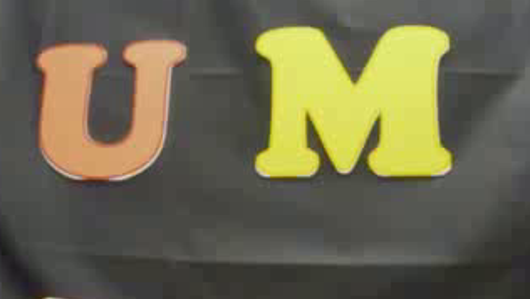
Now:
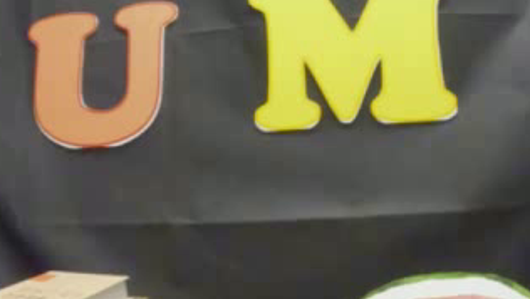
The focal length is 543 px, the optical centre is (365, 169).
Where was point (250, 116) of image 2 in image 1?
[251, 161]
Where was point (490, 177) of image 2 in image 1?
[478, 231]
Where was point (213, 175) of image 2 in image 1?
[212, 215]
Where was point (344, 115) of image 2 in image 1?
[342, 165]
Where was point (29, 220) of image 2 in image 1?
[28, 245]
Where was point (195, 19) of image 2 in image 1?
[202, 60]
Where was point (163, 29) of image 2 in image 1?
[170, 68]
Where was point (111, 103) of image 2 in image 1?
[116, 137]
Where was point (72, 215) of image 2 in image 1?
[72, 244]
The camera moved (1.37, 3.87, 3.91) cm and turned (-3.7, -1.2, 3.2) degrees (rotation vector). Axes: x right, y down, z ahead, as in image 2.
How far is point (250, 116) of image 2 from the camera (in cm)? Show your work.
Same point in image 1: (251, 161)
Lens distortion: too large to triangulate
Estimated depth ≈ 97.1 cm
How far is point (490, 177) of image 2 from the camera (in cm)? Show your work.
Same point in image 1: (478, 231)
Lens distortion: too large to triangulate
Estimated depth ≈ 92.3 cm
